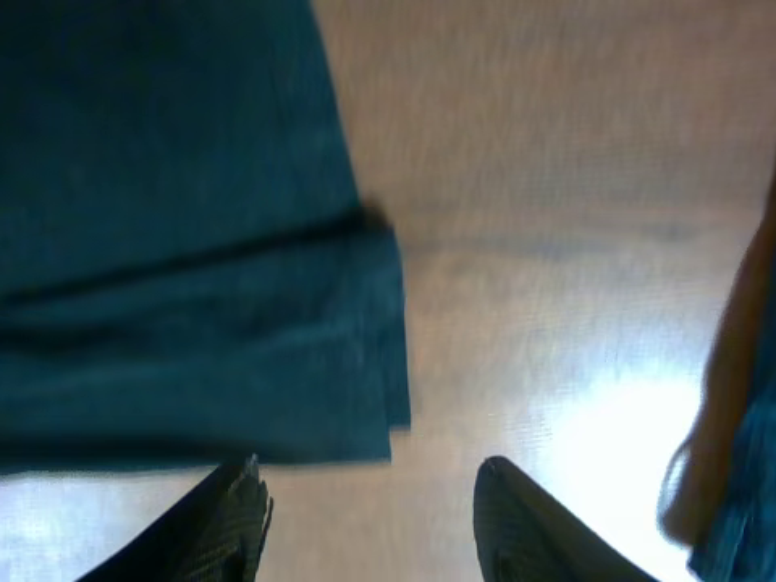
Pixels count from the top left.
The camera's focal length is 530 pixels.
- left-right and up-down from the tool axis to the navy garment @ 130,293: 11.2 cm to the left, 3.2 cm down
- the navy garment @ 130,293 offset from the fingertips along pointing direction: 14.9 cm
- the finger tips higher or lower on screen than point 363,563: higher
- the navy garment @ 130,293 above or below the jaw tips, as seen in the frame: above
